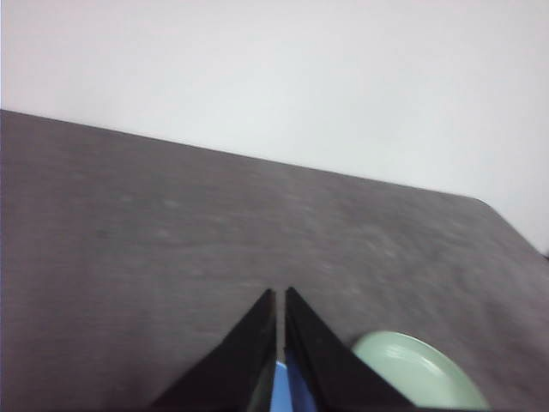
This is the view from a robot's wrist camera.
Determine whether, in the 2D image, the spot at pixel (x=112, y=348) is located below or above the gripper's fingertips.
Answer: Below
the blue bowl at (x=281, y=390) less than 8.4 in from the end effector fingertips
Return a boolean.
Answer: False
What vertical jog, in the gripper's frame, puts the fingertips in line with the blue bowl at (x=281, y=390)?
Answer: 9.3 in down
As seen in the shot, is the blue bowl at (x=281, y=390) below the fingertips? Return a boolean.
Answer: True
